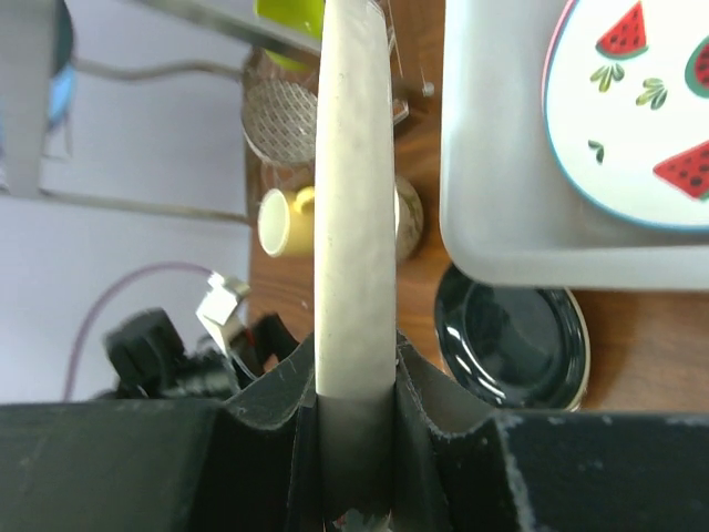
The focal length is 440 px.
### Of the two, the point at 338,239 and the point at 665,176, which one is farther back?
The point at 665,176

### Which one is more distant from the lens: the point at 587,341 or the point at 33,215?
The point at 33,215

### Measure the point at 33,215 to the point at 359,227, straight line. A rough figure will do.
77 cm

